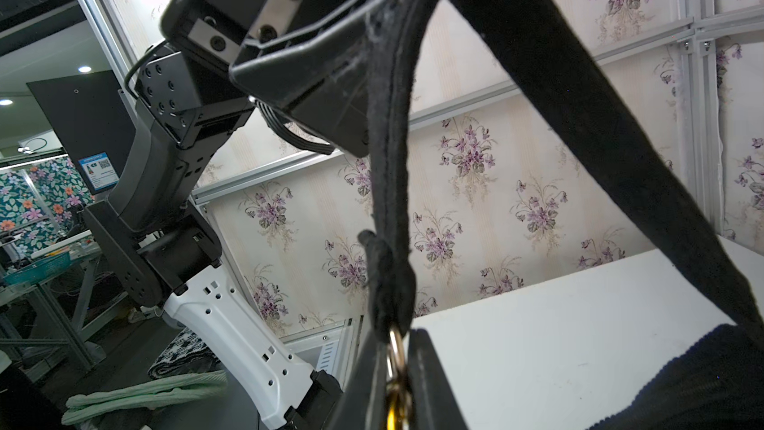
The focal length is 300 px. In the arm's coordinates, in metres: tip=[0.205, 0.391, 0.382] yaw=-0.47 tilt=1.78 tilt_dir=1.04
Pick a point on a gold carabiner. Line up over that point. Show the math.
Gold carabiner: pixel (399, 403)
Spot straight below the gripper: (394, 344)
Gap right in the image ≈ 0.002 m
Gap up in the image ≈ -0.021 m
Image right, in the arm's axes = (cos(yaw), sin(yaw)) = (cos(-0.47), sin(-0.47)) = (0.892, -0.453)
Image up, in the arm's axes = (-sin(yaw), cos(yaw)) = (0.453, 0.892)
Move = gap right · image right + gap up · image up = 0.002 · (0.892, -0.453) + (-0.021) · (0.453, 0.892) = (-0.008, -0.020) m
New position = tip + move = (0.205, 0.391) + (-0.008, -0.020) = (0.197, 0.371) m
Length of the move = √((-0.008)² + (-0.020)²) = 0.022 m
Lined up to begin with (within 0.02 m)? 0.022 ≥ 0.02, so no
